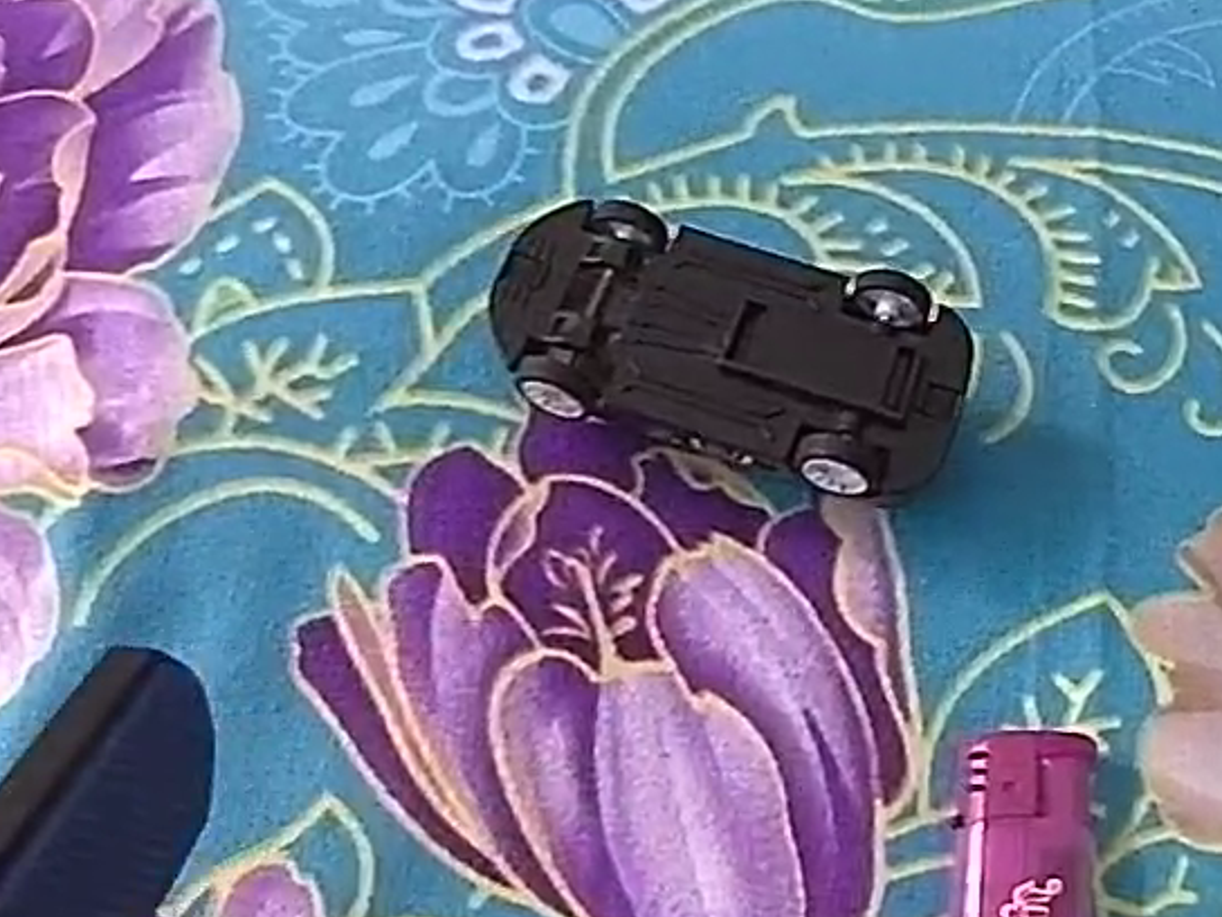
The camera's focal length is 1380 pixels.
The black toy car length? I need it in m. Approximately 0.074 m
